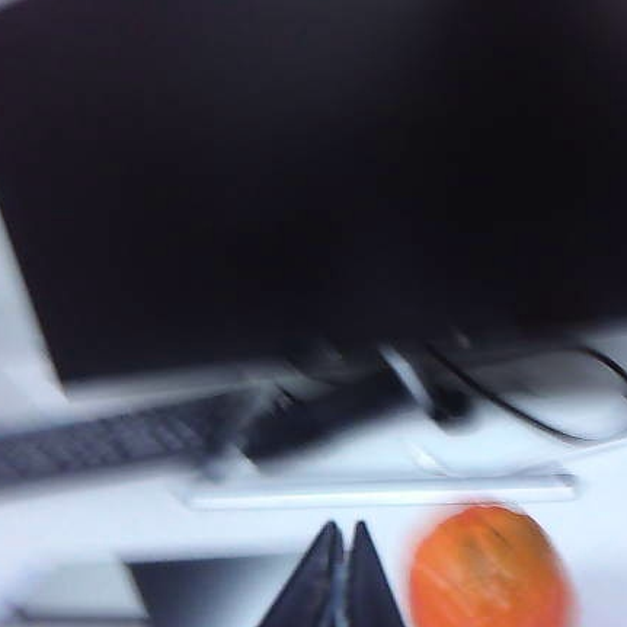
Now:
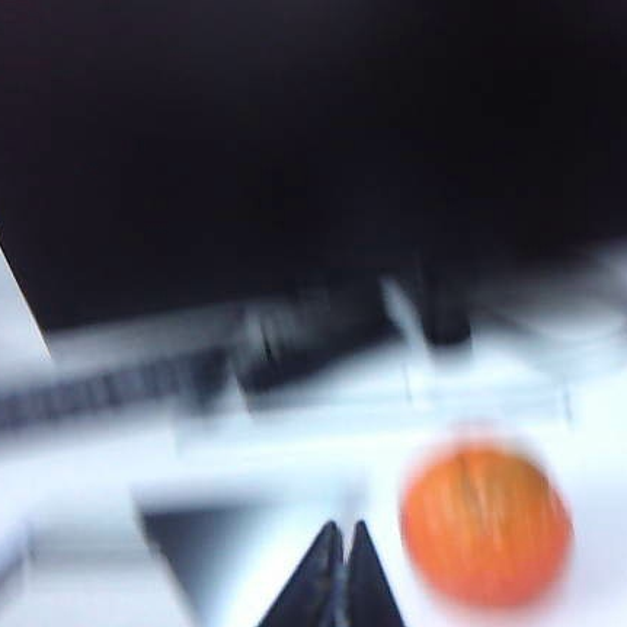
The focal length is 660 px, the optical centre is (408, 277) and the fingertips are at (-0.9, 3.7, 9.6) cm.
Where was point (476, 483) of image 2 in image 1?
[481, 545]
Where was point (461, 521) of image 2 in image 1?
[467, 580]
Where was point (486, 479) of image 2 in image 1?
[492, 542]
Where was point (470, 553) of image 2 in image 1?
[477, 613]
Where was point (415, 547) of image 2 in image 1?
[421, 604]
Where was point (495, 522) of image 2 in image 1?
[502, 585]
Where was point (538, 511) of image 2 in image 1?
[545, 577]
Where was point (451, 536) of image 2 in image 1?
[457, 594]
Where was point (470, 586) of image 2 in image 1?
out of view
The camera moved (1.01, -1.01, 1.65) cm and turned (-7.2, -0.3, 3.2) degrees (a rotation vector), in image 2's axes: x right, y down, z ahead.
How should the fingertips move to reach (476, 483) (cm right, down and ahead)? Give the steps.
In image 1: (481, 545)
Lens distortion: small
Corrected for the turn = (481, 545) rotated by (7.2, 0.3, -3.2) degrees = (493, 448)
Disparity in y = 448 - 483 = -35 px
Pixels from centre = 448 - 277 = 171 px
Depth = (focal length * move down - pixels from centre * move ahead) / disparity = (660 * (-1.01) - 171 * 1.65) / (-35) = (-666.6 - 282.15) / (-35) = -948.75 / (-35) = 27.1 cm
Right of the camera = (x - centre x) * depth / focal length = (476 - 408) * 27.1 / 660 = 2.8 cm
Down from the camera = (y - centre y) * depth / focal length = (483 - 277) * 27.1 / 660 = 8.5 cm
From the fingertips = (right, down, depth) - fingertips = (2.8, 8.5, 27.1) - (-0.9, 3.7, 9.6) = (3.7, 4.8, 17.5) cm
Between the fingers? no
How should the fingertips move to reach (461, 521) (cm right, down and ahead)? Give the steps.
In image 1: (467, 580)
Lens distortion: small
Corrected for the turn = (467, 580) rotated by (7.2, 0.3, -3.2) degrees = (481, 481)
Disparity in y = 481 - 521 = -40 px
Pixels from centre = 481 - 277 = 204 px
Depth = (focal length * move down - pixels from centre * move ahead) / disparity = (660 * (-1.01) - 204 * 1.65) / (-40) = (-666.6 - 336.6) / (-40) = -1003.2 / (-40) = 25.1 cm
Right of the camera = (x - centre x) * depth / focal length = (461 - 408) * 25.1 / 660 = 2.0 cm
Down from the camera = (y - centre y) * depth / focal length = (521 - 277) * 25.1 / 660 = 9.3 cm
From the fingertips = (right, down, depth) - fingertips = (2.0, 9.3, 25.1) - (-0.9, 3.7, 9.6) = (2.9, 5.6, 15.5) cm
Between the fingers? no
